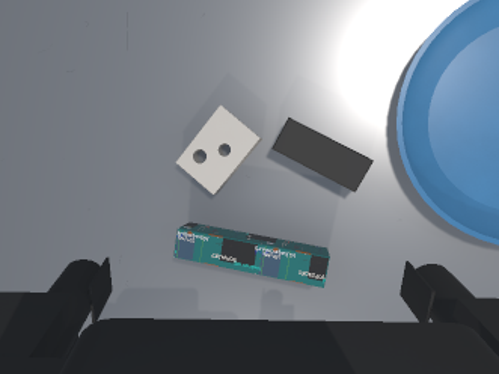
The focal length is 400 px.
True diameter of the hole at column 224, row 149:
1.1 cm
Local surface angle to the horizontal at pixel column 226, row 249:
0°
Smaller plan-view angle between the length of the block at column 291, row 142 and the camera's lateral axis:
28°
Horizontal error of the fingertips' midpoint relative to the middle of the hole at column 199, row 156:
8.7 cm
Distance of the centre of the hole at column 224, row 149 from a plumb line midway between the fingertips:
7.3 cm
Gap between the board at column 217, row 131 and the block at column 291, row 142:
1.3 cm
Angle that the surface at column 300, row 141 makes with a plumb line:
90°
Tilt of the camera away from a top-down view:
8°
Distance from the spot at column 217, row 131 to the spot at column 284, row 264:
12.5 cm
